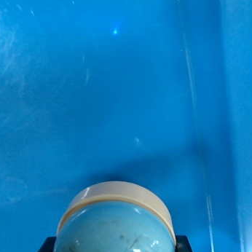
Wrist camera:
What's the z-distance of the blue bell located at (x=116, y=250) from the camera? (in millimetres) 111
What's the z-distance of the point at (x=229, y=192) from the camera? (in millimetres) 141
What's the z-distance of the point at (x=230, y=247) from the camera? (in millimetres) 158
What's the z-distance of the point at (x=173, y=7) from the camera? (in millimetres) 133
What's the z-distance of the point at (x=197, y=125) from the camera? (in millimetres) 151
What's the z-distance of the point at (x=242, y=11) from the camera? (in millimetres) 107
